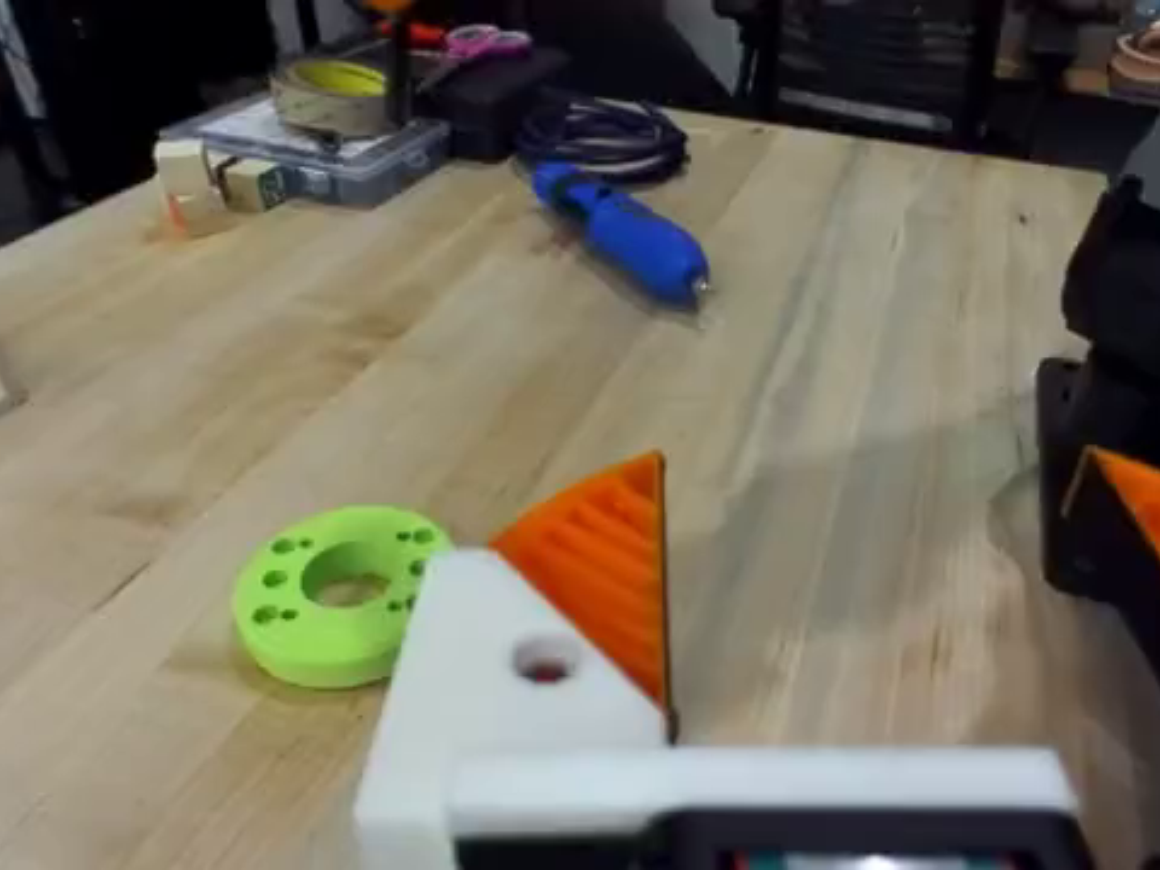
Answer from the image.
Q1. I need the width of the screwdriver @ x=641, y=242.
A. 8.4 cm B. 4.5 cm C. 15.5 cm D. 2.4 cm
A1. B

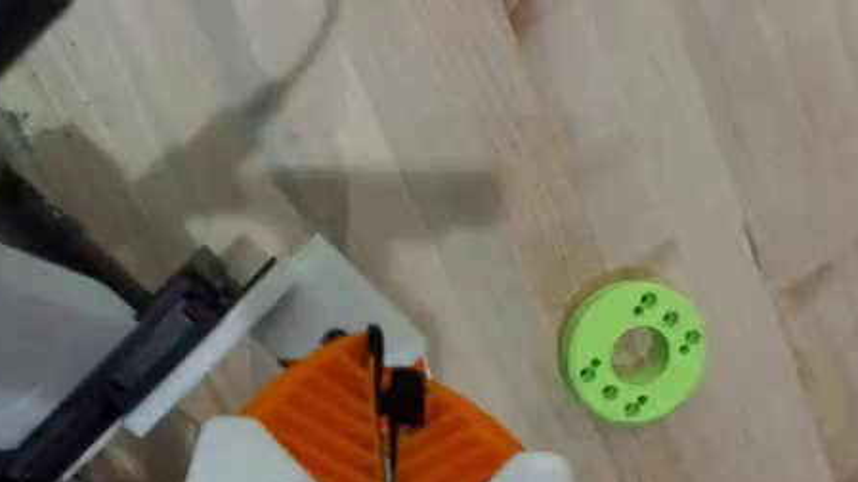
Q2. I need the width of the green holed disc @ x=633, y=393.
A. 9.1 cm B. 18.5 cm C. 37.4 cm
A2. A

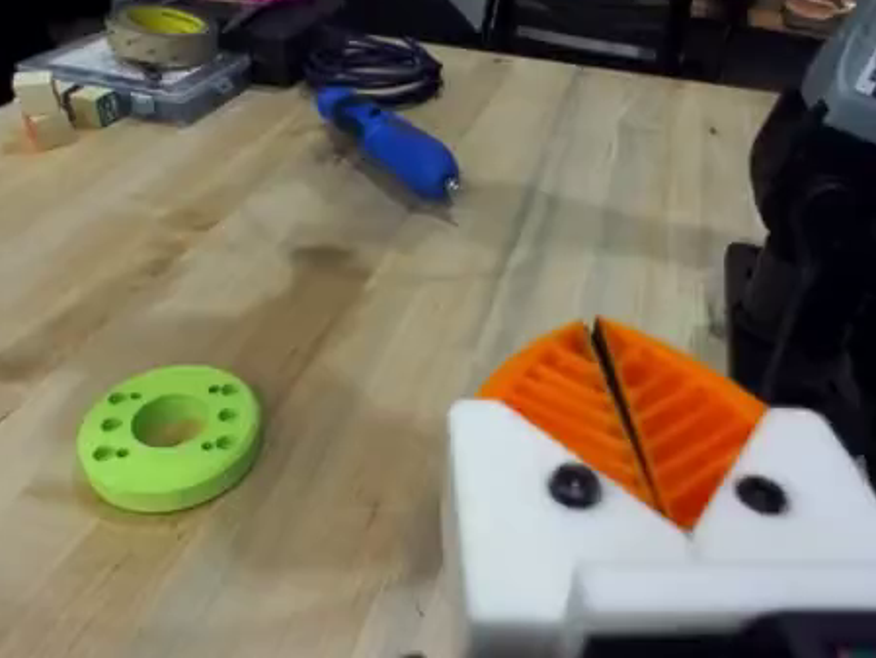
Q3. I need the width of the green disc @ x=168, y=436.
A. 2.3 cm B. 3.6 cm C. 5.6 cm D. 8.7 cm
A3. D

